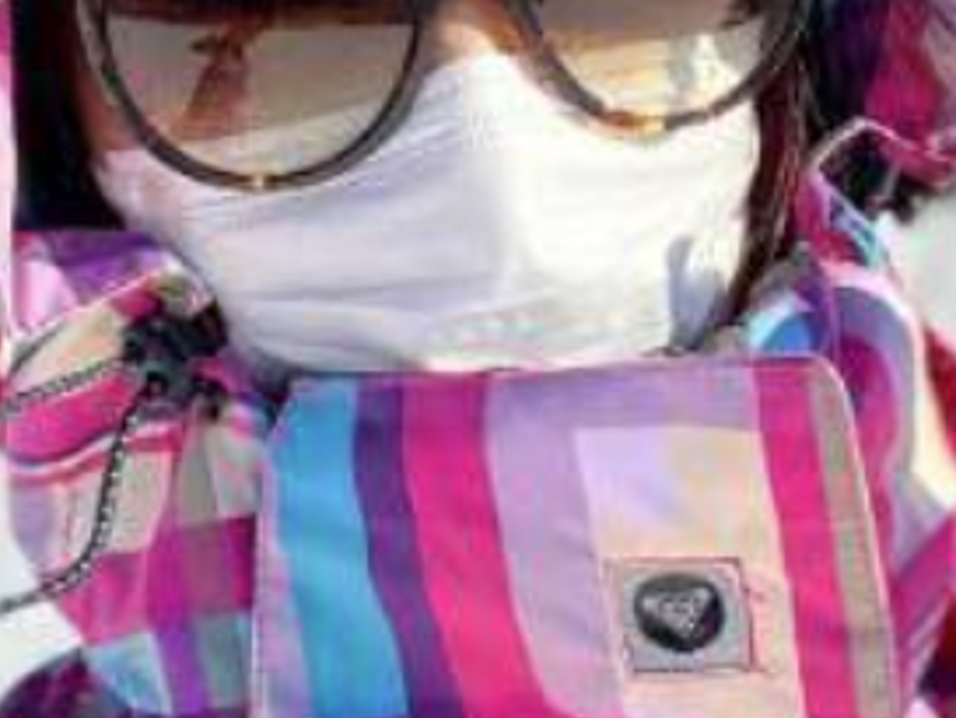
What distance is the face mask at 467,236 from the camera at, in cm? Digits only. 68.9
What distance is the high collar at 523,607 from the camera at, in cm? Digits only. 66.1
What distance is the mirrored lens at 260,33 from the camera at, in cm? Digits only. 67.6
